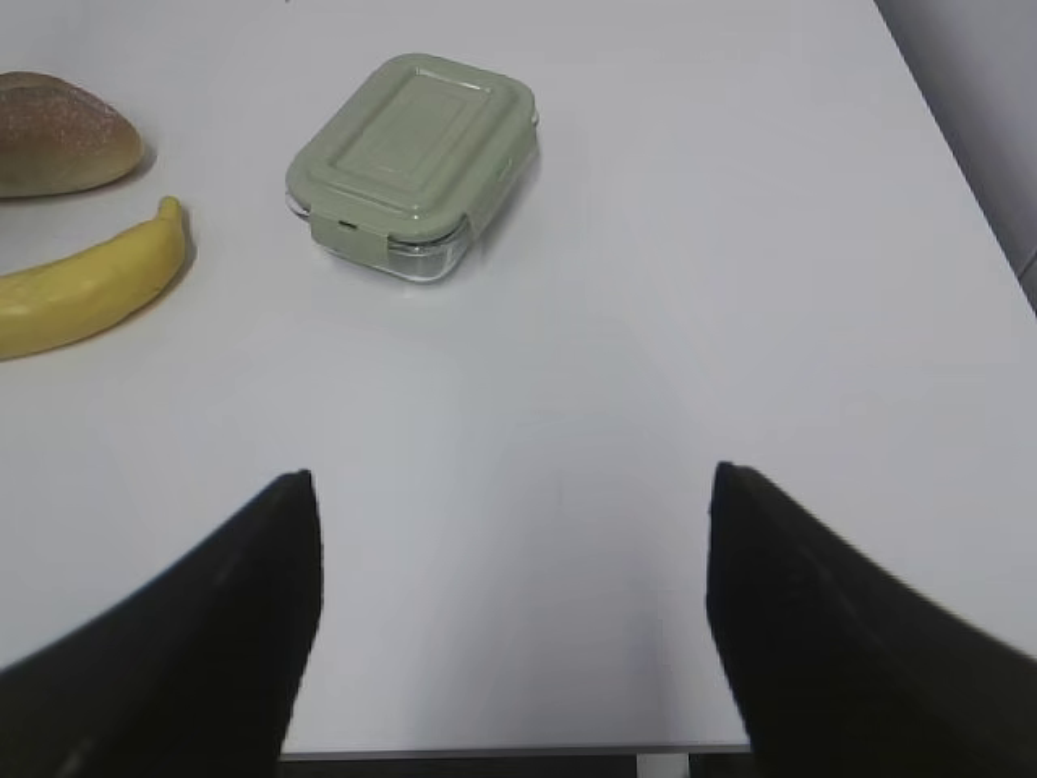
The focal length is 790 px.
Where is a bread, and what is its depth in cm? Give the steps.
Pixel: (59, 135)
Edge pixels: (72, 85), (72, 193)
Size in pixels = 193 - 85 = 108 px
Physical size ≈ 6.2 cm
Depth = focal length × physical size / size in pixels = 790 × 6.2 / 108 = 45.4 cm
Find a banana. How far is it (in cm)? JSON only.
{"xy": [80, 284], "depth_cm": 39.8}
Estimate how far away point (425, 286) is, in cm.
44.1
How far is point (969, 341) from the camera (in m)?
0.416
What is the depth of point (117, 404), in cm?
39.6
